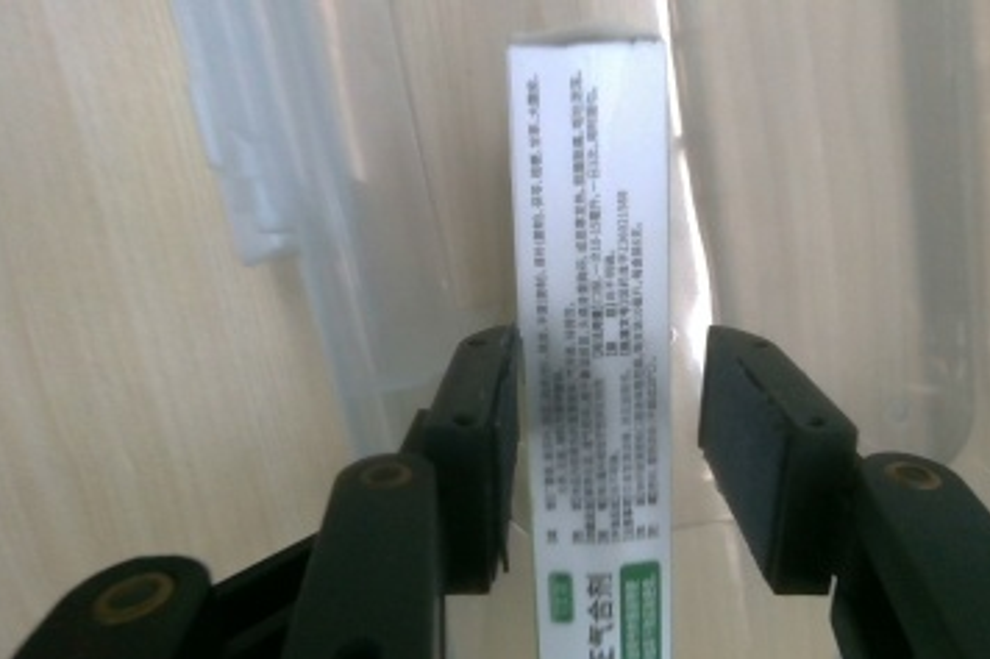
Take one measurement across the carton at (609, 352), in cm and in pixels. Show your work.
Real span ≈ 2.2 cm
Edge pixels: (524, 354), (669, 352)
Span in pixels = √((669 - 524)² + (354 - 352)²) = 145 px
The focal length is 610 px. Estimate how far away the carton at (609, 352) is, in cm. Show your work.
Distance from the camera = focal length · real span / span in pixels = 610 · 2.2 / 145 = 9.3 cm
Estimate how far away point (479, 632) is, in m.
0.238
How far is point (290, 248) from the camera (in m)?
0.203
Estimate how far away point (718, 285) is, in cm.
21.1
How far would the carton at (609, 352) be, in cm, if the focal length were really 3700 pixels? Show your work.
Distance from the camera = focal length · real span / span in pixels = 3700 · 2.2 / 145 = 56.1 cm
